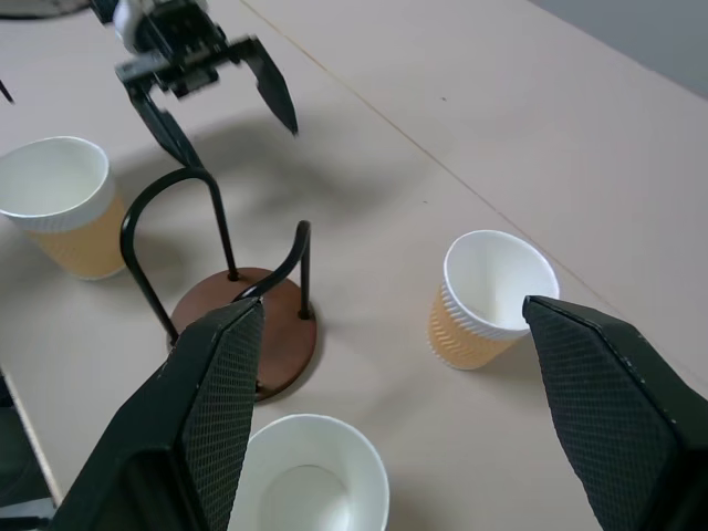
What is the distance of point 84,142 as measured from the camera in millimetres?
291

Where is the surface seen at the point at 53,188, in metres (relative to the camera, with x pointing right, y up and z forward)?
(-0.209, 0.056, 0.307)

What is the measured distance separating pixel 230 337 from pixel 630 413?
6.7cm

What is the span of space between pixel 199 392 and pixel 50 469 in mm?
276

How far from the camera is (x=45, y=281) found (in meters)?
0.329

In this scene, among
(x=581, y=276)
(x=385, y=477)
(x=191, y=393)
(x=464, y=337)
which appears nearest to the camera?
(x=191, y=393)

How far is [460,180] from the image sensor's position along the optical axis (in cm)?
43.1

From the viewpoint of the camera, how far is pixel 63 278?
332 mm

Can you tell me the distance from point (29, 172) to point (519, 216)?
39.5 cm

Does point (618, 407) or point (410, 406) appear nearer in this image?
point (618, 407)

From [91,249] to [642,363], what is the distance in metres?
0.323

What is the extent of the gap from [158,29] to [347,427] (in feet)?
0.872

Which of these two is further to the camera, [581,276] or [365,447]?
[581,276]

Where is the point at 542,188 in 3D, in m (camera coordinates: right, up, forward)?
(0.194, 0.078, 0.435)

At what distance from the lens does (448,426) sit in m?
0.298

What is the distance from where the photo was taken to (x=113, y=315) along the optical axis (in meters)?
0.319

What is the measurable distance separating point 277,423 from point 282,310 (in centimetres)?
12.3

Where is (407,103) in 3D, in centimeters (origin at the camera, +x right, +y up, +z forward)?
(6.7, 18.4, 49.0)

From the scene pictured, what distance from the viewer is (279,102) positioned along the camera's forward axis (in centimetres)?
32.3

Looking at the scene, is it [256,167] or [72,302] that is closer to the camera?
[72,302]

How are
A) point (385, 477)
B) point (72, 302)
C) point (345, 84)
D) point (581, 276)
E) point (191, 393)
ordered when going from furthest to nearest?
point (345, 84) > point (581, 276) > point (72, 302) > point (385, 477) > point (191, 393)

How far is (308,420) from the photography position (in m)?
0.220

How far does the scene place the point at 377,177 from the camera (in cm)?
42.0
